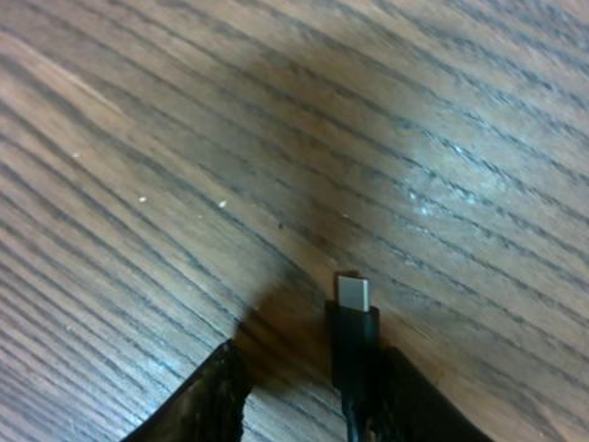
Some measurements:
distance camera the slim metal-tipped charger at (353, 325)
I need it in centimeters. 9.4
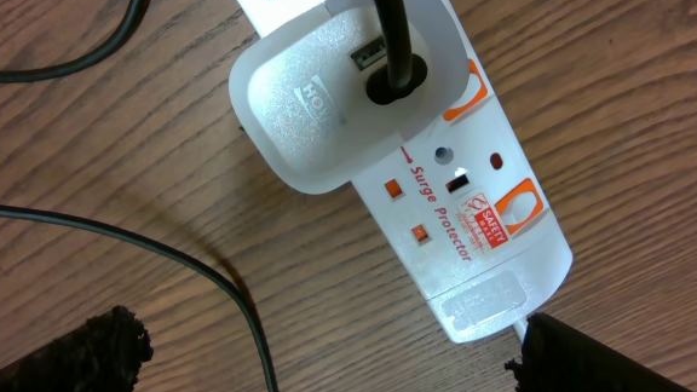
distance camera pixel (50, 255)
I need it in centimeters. 19.0
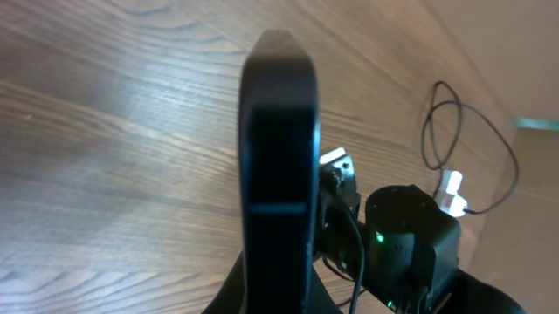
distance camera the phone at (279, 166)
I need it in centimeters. 4.9
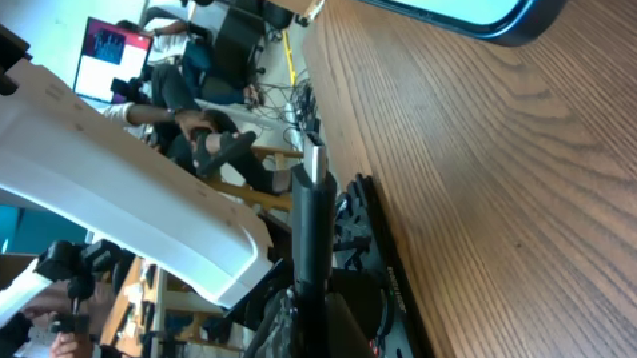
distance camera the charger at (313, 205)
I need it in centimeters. 8.1
